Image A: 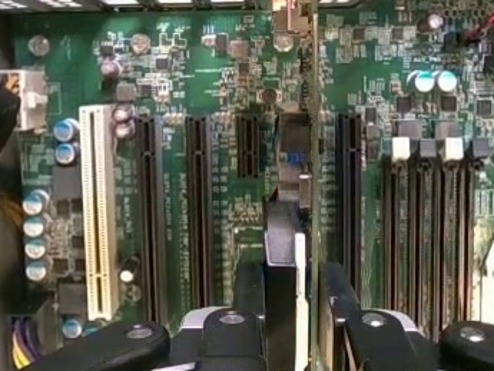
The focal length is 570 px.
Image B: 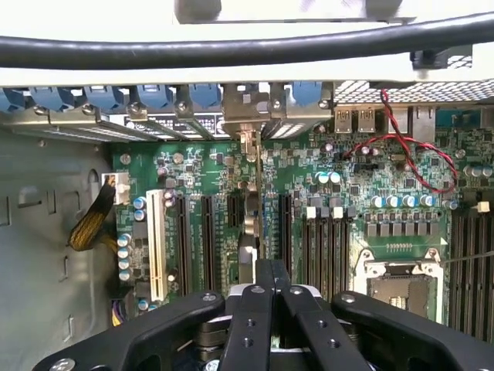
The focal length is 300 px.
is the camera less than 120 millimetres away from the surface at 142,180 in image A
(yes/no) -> no
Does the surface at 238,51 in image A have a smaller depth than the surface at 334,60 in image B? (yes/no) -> no
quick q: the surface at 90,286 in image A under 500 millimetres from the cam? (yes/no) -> yes
